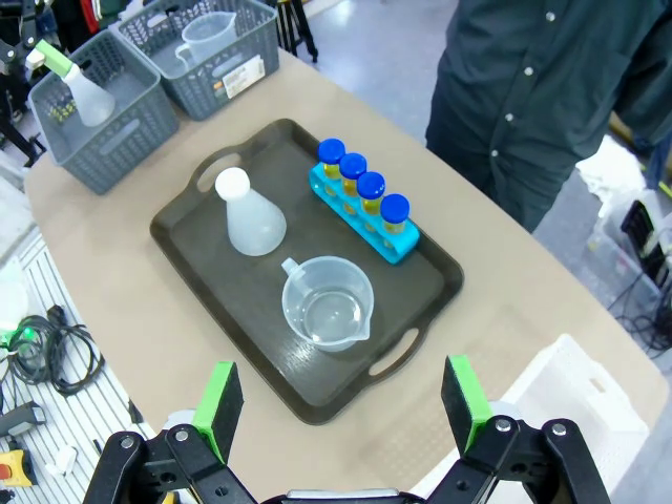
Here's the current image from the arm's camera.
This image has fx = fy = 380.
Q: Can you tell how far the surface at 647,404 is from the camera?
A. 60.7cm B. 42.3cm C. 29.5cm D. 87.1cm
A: B. 42.3cm
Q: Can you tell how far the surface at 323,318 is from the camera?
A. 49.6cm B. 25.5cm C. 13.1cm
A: A. 49.6cm
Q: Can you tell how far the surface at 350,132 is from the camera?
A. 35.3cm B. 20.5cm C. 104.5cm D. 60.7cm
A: D. 60.7cm
